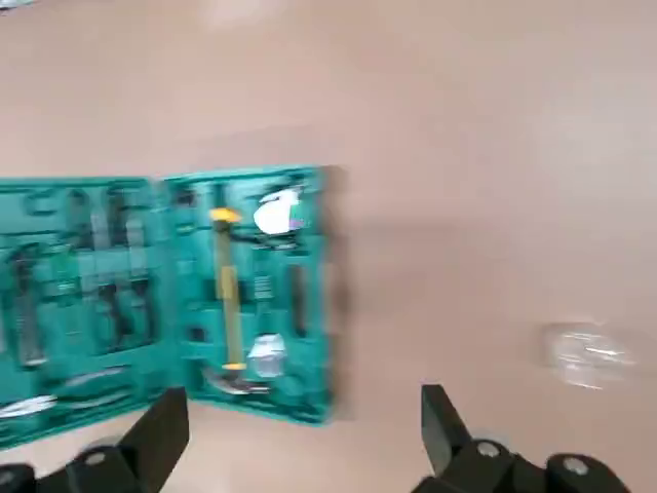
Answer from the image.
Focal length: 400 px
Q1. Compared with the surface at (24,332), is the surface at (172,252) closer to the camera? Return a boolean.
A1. False

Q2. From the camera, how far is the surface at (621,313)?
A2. 418 millimeters

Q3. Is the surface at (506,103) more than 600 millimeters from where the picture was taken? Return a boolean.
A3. False

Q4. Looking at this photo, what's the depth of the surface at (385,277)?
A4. 510 millimeters

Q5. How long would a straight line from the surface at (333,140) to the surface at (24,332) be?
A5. 437 millimeters

